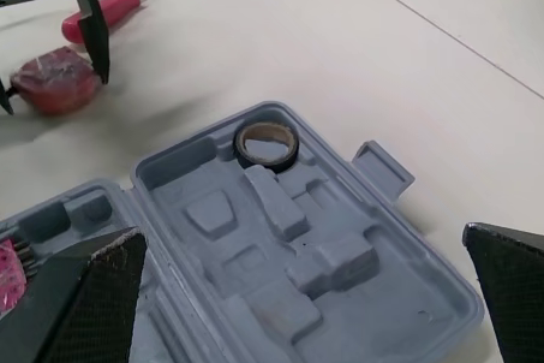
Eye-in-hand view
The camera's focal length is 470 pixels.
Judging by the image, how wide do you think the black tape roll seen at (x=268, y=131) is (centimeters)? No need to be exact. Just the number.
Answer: 4
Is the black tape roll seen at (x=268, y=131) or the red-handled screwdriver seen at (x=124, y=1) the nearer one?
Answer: black tape roll
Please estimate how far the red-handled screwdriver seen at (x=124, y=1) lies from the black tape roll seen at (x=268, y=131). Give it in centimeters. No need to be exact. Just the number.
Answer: 22
